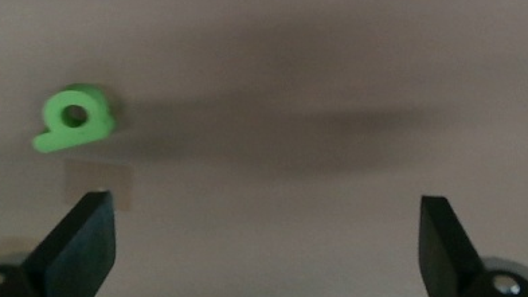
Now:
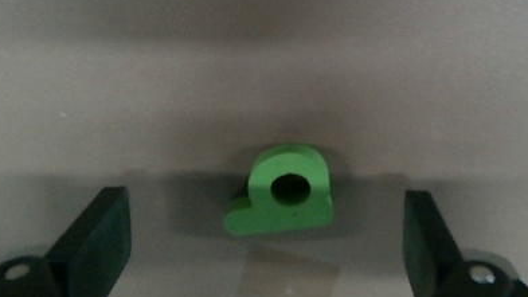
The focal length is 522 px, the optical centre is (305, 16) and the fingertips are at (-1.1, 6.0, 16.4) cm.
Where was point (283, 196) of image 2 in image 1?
[70, 121]
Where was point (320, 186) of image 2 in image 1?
[97, 111]
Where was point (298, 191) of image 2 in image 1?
[81, 116]
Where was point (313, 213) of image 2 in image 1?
[94, 130]
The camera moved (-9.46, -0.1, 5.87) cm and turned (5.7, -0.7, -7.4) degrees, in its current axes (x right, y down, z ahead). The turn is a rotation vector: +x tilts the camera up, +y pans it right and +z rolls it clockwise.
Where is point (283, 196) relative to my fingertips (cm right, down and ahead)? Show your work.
Match in image 1: (70, 121)
Lens distortion: small
With the camera's turn undone = (70, 121) rotated by (-5.7, 0.7, 7.4) degrees = (57, 144)
Shift in x = 57 − 283 = -226 px
Pixels from centre = 57 − 305 = -248 px
Depth = (focal length × move right − pixels from centre × move ahead) / shift = (522 × (-9.46) − (-248) × 5.87) / (-226) = (-4938.12 − (-1455.76)) / (-226) = -3482.36 / (-226) = 15.4 cm
Right of the camera = (x − centre x) × depth / focal length = (283 − 305) × 15.4 / 522 = -0.6 cm
Down from the camera = (y − centre y) × depth / focal length = (196 − 16) × 15.4 / 522 = 5.3 cm
From the fingertips = (right, down, depth) − fingertips = (-0.6, 5.3, 15.4) − (-1.1, 6.0, 16.4) = (0.5, -0.7, -1.0) cm
Is that point where the fingertips would close? yes
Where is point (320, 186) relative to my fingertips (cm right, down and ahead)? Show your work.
Match in image 1: (97, 111)
Lens distortion: small
With the camera's turn undone = (97, 111) rotated by (-5.7, 0.7, 7.4) degrees = (86, 137)
Shift in x = 86 − 320 = -234 px
Pixels from centre = 86 − 305 = -219 px
Depth = (focal length × move right − pixels from centre × move ahead) / shift = (522 × (-9.46) − (-219) × 5.87) / (-234) = (-4938.12 − (-1285.53)) / (-234) = -3652.59 / (-234) = 15.6 cm
Right of the camera = (x − centre x) × depth / focal length = (320 − 305) × 15.6 / 522 = 0.4 cm
Down from the camera = (y − centre y) × depth / focal length = (186 − 16) × 15.6 / 522 = 5.1 cm
From the fingertips = (right, down, depth) − fingertips = (0.4, 5.1, 15.6) − (-1.1, 6.0, 16.4) = (1.5, -0.9, -0.8) cm
Is that point where the fingertips would close? yes
